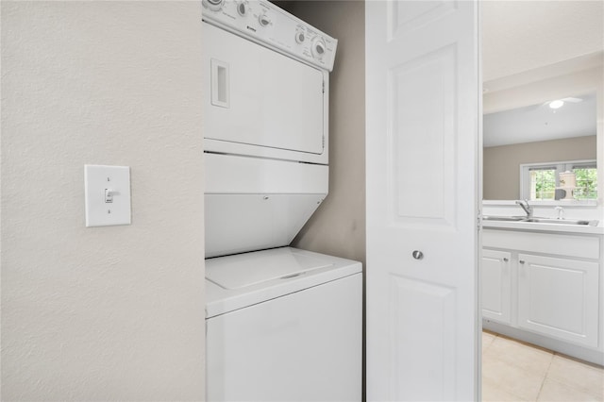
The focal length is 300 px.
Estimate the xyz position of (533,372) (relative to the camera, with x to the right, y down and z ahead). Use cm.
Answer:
(162, 120, 213)

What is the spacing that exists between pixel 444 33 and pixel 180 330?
1416mm

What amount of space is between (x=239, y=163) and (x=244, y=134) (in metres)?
0.13

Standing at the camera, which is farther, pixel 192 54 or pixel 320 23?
pixel 320 23

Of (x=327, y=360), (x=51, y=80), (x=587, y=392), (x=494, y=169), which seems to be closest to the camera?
(x=51, y=80)

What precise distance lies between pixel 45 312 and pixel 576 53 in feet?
11.6

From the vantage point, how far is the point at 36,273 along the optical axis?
23.5 inches

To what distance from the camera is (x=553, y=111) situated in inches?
116

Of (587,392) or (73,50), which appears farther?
(587,392)

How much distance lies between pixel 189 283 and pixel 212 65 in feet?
2.75

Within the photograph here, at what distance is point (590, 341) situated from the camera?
2146mm

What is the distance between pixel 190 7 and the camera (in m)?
0.80

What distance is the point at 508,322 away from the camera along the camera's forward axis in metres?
2.54

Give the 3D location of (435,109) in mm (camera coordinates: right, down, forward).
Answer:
(557, -380, 1267)

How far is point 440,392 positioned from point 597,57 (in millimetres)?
2930

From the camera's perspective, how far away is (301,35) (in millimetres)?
1449

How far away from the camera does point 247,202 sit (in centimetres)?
141

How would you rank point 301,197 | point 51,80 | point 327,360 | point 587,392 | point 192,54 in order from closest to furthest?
1. point 51,80
2. point 192,54
3. point 327,360
4. point 301,197
5. point 587,392

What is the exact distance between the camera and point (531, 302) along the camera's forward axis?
2.41 metres

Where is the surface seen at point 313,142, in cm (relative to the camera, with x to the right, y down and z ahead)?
(6, -31, 158)

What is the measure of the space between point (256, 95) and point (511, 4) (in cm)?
194

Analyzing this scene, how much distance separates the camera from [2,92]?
564 mm

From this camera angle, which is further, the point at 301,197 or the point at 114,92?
the point at 301,197
